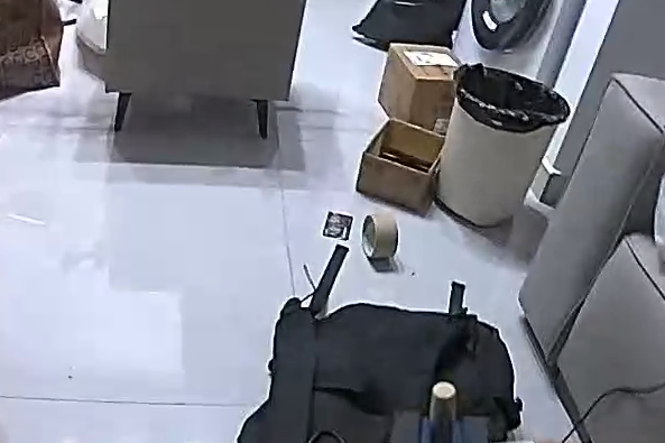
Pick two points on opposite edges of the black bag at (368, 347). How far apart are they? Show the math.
Real size: about 35.9 cm
Edges: (272, 354), (501, 338)
Size in the image = sqrt((501 - 272)^2 + (354 - 338)^2) = 230 px
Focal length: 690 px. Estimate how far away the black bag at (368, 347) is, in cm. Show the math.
Distance = focal length * real size / size in the image = 690 * 35.9 / 230 = 107.7 cm
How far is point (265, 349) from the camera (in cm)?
112.2
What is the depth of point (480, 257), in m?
1.457
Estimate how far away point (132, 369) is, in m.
1.015
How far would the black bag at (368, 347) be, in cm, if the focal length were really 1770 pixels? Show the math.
Distance = focal length * real size / size in the image = 1770 * 35.9 / 230 = 276.3 cm
